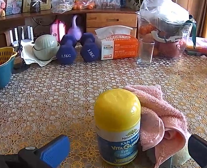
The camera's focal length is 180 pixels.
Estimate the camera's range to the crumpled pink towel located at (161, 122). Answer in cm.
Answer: About 24.6 centimetres from the camera.
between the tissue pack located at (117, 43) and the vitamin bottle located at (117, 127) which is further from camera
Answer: The farther one is the tissue pack.
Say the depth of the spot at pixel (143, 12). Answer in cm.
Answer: Its depth is about 59.2 centimetres.
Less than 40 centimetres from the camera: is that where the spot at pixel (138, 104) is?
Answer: Yep.
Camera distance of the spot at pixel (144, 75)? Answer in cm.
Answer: Estimated at 52.4 centimetres.
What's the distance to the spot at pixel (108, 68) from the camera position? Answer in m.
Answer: Somewhere near 0.558 metres.
